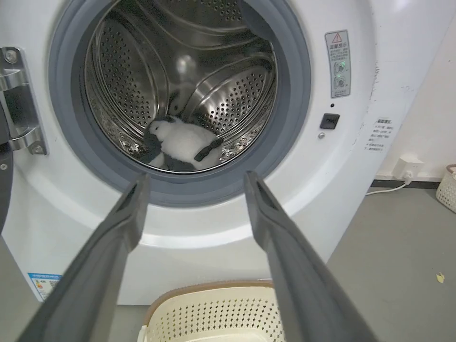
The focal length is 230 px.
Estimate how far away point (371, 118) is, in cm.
30.1
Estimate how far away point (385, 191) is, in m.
1.010
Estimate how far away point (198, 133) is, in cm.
58.3
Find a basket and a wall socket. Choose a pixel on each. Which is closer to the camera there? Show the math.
Basket: at (218, 311), depth: about 47.9 cm
Wall socket: at (409, 163), depth: about 95.5 cm
Compare the depths: 47.9 < 95.5
Closer: basket
